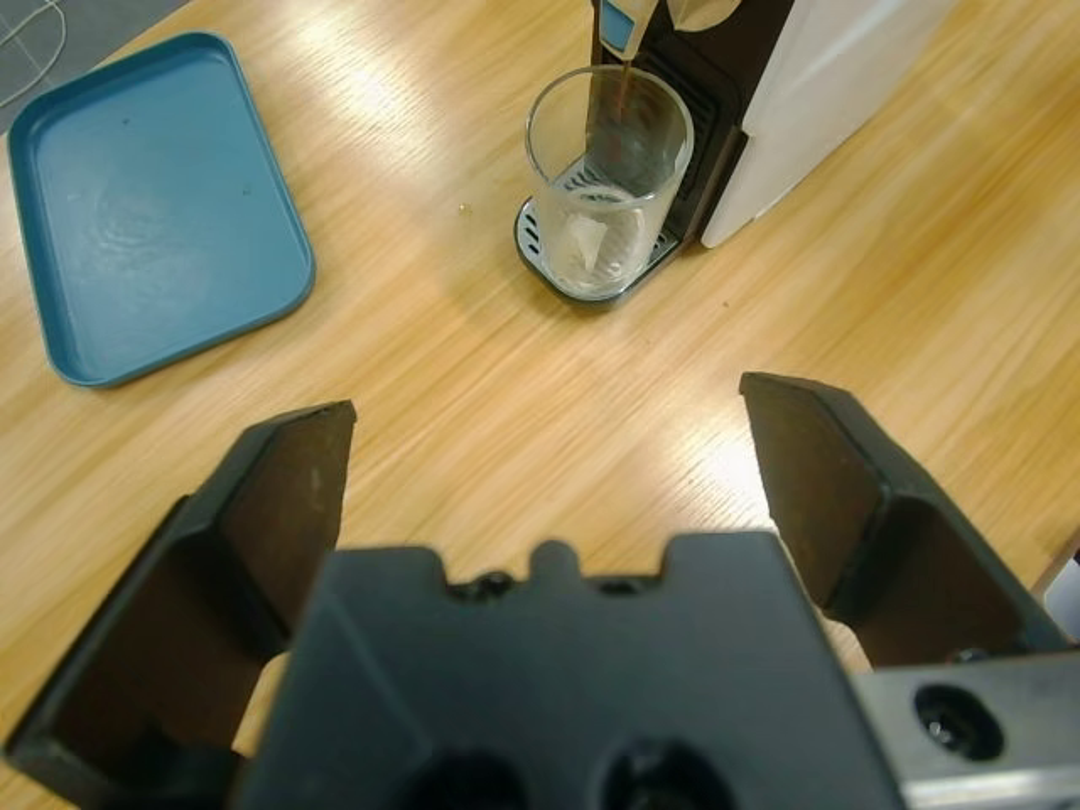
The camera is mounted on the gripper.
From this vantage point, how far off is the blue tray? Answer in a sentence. I'd say 32.6 cm.
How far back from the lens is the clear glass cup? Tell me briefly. Depth: 27.5 cm.
